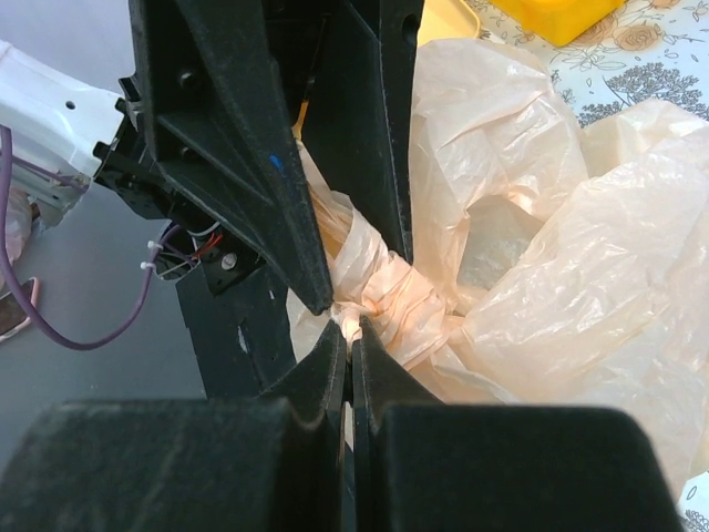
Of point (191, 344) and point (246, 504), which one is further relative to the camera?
point (191, 344)

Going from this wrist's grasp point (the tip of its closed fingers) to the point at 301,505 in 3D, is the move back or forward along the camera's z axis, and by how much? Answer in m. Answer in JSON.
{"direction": "back", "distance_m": 0.102}

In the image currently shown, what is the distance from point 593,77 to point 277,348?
13.83 inches

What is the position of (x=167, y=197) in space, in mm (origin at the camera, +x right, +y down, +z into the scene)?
(-178, -69, 412)

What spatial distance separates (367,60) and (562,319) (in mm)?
125

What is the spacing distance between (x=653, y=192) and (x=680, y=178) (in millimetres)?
10

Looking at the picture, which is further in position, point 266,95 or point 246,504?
point 266,95

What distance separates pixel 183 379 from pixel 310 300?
0.34m

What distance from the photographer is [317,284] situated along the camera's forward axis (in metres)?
0.13

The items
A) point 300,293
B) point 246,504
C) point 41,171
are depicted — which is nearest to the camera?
point 246,504

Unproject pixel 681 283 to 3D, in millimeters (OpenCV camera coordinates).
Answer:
(126, 5, 166)

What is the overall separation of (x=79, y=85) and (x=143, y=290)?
23.2 cm

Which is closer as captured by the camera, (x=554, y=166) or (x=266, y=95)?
(x=266, y=95)

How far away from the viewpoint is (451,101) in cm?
22.7

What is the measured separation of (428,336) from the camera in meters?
0.15

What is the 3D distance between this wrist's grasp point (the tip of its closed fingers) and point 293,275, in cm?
2.7

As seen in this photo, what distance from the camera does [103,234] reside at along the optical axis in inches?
23.93

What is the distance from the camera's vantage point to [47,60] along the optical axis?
1.919ft

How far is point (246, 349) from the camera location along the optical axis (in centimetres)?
40.5

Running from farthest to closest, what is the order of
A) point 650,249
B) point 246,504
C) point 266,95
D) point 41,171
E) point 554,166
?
point 41,171 > point 554,166 > point 650,249 > point 266,95 > point 246,504

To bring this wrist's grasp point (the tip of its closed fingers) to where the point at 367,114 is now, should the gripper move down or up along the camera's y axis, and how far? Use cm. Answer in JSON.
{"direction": "up", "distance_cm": 7.0}

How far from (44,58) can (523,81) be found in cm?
64.8

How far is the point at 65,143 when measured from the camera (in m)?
0.35

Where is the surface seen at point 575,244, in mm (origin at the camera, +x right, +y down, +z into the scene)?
(94, -11, 184)

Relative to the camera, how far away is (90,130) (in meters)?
0.35

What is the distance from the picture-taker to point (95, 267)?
1.912ft

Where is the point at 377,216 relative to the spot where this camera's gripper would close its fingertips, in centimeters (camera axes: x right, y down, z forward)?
(0.9, -3.8, 0.5)
